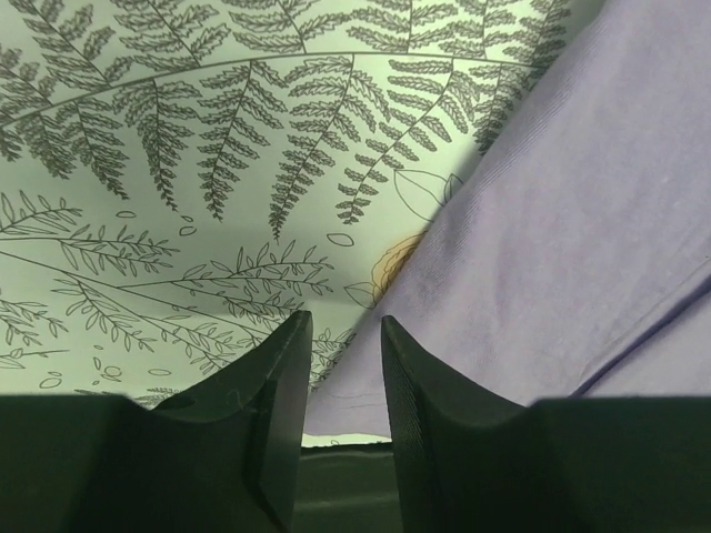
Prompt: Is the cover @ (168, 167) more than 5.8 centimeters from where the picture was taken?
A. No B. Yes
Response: B

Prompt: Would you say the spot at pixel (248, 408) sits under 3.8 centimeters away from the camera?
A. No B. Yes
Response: A

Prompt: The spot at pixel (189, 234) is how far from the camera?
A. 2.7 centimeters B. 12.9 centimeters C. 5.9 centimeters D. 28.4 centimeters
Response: B

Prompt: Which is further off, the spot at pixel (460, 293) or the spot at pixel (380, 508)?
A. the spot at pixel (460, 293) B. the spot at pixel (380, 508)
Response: B

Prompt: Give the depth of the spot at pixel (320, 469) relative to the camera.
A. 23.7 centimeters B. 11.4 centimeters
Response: A

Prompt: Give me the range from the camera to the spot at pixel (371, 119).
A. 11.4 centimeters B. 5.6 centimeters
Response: A

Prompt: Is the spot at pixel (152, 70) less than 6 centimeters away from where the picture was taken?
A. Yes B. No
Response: B

